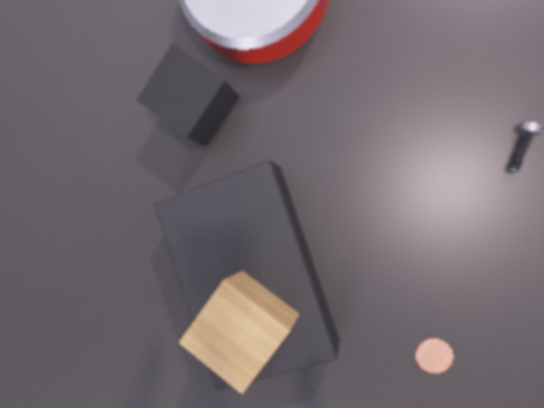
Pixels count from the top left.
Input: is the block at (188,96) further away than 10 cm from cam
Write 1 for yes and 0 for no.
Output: 1
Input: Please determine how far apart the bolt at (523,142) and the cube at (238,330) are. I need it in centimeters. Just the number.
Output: 18.1
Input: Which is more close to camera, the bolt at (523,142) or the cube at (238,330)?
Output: cube
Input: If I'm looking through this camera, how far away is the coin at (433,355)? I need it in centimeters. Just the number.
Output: 27.6
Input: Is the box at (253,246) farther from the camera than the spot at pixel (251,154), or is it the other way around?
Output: spot at pixel (251,154)
